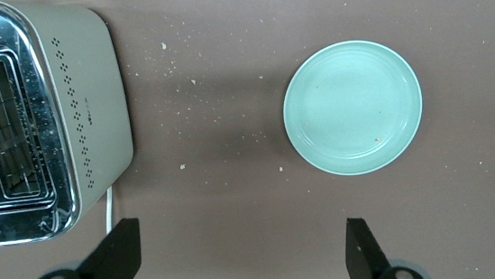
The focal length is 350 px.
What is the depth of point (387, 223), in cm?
56.3
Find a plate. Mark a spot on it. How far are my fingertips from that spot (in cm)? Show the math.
Where the fingertips would meet: at (244, 225), depth ≈ 16.4 cm
Plate: at (352, 105), depth ≈ 51.5 cm
Ahead = object depth − fingertip depth = 51.5 − 16.4 = 35.1 cm
Right of the fingertips ≈ 13.7 cm
Down from the fingertips ≈ -4.5 cm
Distance = √(ahead² + right² + down²) = √(35.1² + 13.7² + (-4.5)²) = 37.9 cm
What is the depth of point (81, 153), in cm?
36.9
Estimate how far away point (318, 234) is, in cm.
56.6
